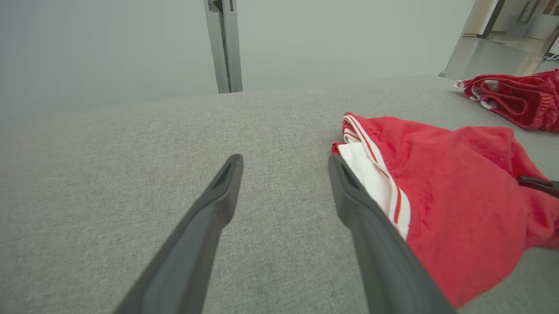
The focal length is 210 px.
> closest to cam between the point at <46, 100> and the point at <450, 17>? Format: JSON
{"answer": "point at <46, 100>"}
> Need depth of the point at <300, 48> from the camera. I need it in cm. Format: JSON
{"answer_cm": 66.6}
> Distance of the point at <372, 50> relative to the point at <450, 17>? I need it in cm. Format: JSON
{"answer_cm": 36.9}
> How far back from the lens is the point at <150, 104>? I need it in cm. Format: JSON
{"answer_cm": 34.0}
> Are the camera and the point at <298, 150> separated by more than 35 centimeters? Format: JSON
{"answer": false}
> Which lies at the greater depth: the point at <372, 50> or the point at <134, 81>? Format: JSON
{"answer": "point at <372, 50>"}
